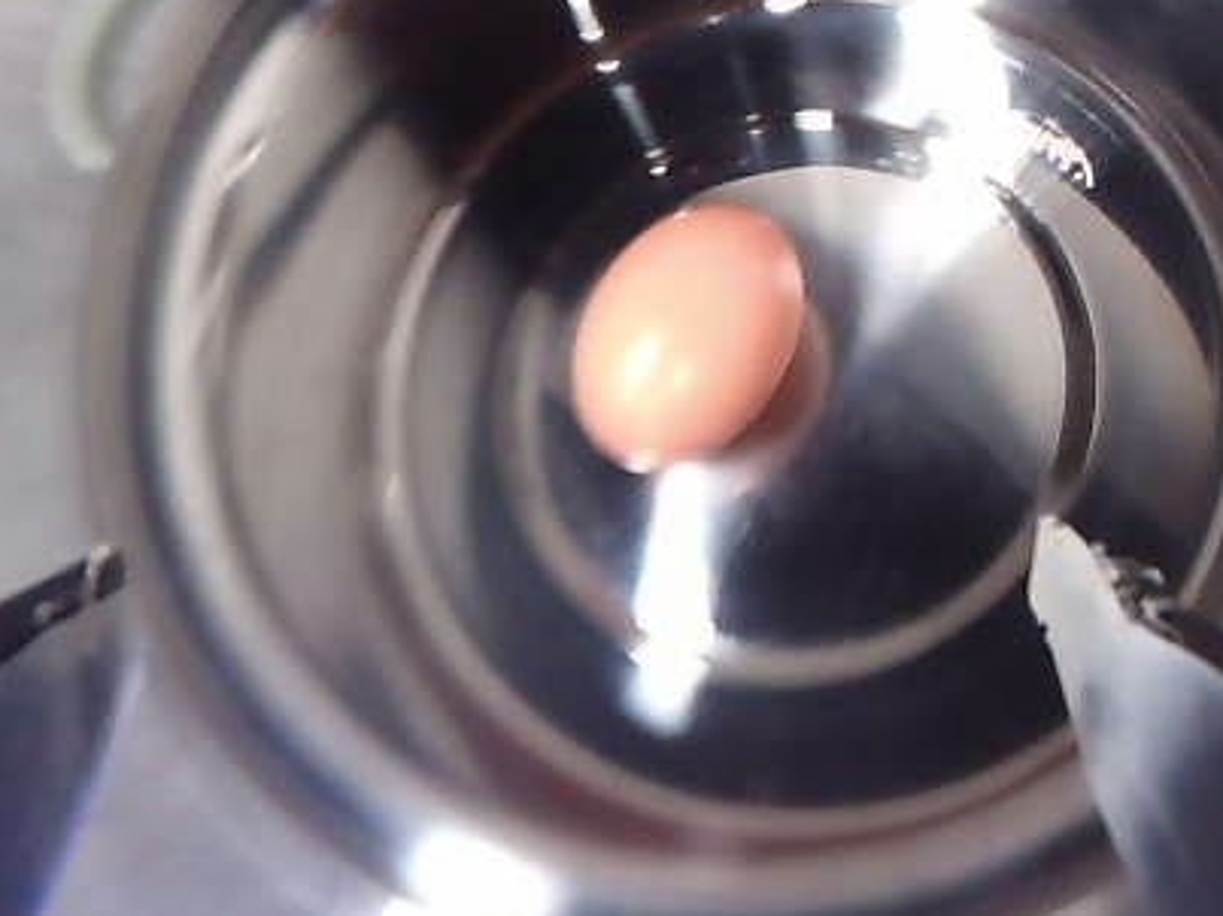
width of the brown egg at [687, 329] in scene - 4 cm
